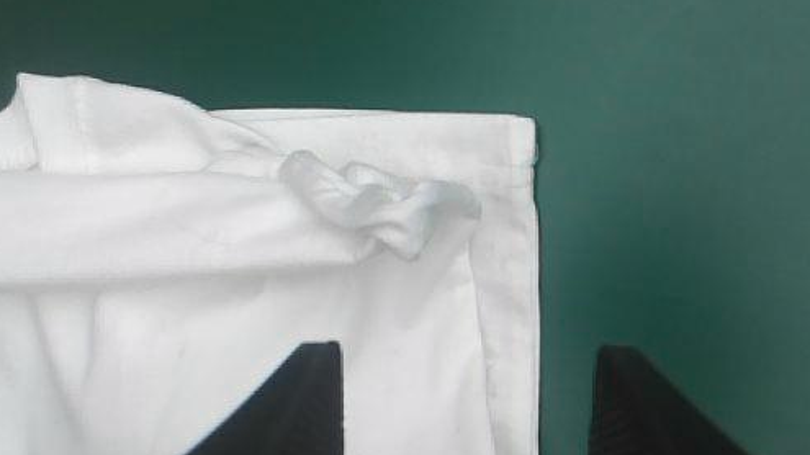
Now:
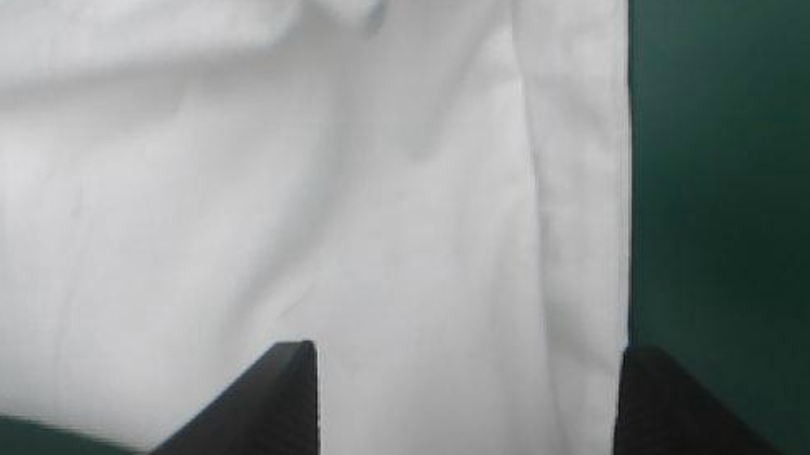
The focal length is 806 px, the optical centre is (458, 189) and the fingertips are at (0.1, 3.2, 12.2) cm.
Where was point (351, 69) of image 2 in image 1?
[370, 274]
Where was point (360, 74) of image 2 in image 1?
[371, 276]
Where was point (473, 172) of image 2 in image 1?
[441, 339]
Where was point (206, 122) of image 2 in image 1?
[278, 302]
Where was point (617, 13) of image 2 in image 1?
[532, 250]
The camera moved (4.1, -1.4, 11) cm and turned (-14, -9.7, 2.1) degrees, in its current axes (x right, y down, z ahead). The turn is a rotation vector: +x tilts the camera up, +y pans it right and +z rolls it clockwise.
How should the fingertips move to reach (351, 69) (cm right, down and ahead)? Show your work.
Match in image 1: (370, 274)
Lens distortion: small
Corrected for the turn = (370, 274) rotated by (14, 9.7, -2.1) degrees = (507, 76)
Parallax in x = 507 − 351 = 156 px
Pixels from centre = 507 − 458 = 49 px
Depth = (focal length × move right − pixels from centre × move ahead) ÷ parallax = (806 × 4.1 − 49 × 11) ÷ 156 = (3304.6 − 539) ÷ 156 = 2765.6 ÷ 156 = 17.7 cm
Right of the camera = (x − centre x) × depth ÷ focal length = (351 − 458) × 17.7 ÷ 806 = -2.3 cm
Down from the camera = (y − centre y) × depth ÷ focal length = (69 − 189) × 17.7 ÷ 806 = -2.6 cm
From the fingertips = (right, down, depth) − fingertips = (-2.3, -2.6, 17.7) − (0.1, 3.2, 12.2) = (-2.4, -5.8, 5.5) cm
Would closing now pinch that exact spot? no
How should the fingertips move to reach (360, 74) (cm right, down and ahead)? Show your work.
Match in image 1: (371, 276)
Lens distortion: small
Corrected for the turn = (371, 276) rotated by (14, 9.7, -2.1) degrees = (508, 78)
Parallax in x = 508 − 360 = 148 px
Pixels from centre = 508 − 458 = 50 px
Depth = (focal length × move right − pixels from centre × move ahead) ÷ parallax = (806 × 4.1 − 50 × 11) ÷ 148 = (3304.6 − 550) ÷ 148 = 2754.6 ÷ 148 = 18.6 cm
Right of the camera = (x − centre x) × depth ÷ focal length = (360 − 458) × 18.6 ÷ 806 = -2.3 cm
Down from the camera = (y − centre y) × depth ÷ focal length = (74 − 189) × 18.6 ÷ 806 = -2.7 cm
From the fingertips = (right, down, depth) − fingertips = (-2.3, -2.7, 18.6) − (0.1, 3.2, 12.2) = (-2.4, -5.9, 6.4) cm
Would closing now pinch that exact spot? no
